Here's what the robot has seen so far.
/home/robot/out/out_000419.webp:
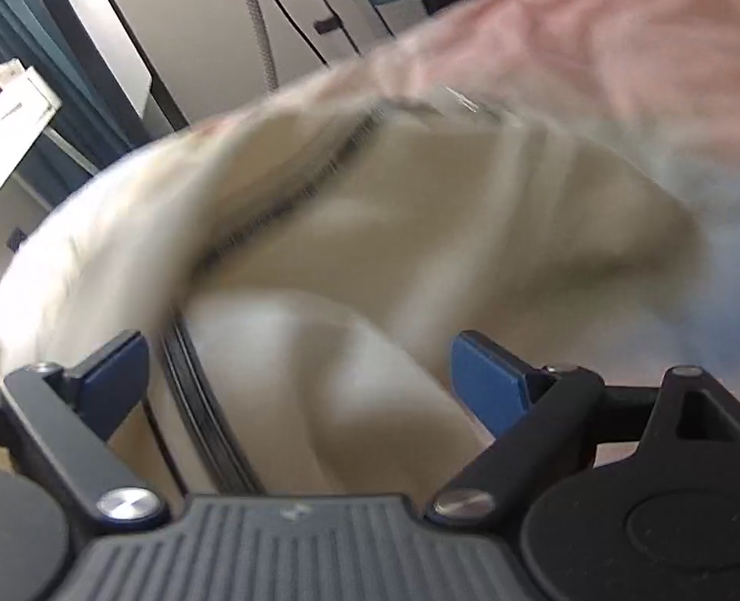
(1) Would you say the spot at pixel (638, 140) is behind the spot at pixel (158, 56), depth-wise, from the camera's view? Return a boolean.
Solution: False
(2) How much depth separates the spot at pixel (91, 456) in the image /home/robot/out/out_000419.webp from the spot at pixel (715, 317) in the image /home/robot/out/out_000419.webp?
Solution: 173 mm
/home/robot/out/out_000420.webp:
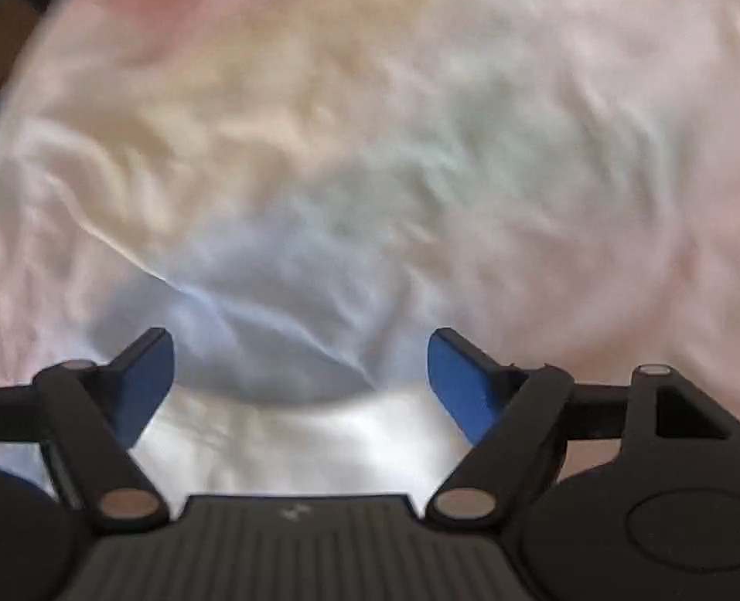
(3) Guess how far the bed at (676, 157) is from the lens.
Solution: 230 mm
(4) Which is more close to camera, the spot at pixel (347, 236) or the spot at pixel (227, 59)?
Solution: The spot at pixel (347, 236)
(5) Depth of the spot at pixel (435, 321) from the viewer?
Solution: 256 mm
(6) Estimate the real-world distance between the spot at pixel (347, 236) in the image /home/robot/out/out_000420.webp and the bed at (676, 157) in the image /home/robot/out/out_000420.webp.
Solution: 175 mm
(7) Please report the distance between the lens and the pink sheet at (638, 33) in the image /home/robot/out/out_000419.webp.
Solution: 343 mm
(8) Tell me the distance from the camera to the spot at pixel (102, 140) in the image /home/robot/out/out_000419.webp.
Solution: 1767 mm
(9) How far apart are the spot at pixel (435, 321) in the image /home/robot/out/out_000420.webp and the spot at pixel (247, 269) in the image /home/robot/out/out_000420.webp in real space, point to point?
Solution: 126 mm
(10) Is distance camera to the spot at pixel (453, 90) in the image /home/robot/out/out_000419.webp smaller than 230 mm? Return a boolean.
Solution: False
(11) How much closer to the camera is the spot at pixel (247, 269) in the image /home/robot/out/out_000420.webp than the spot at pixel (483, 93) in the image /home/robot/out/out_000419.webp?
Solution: 65 mm
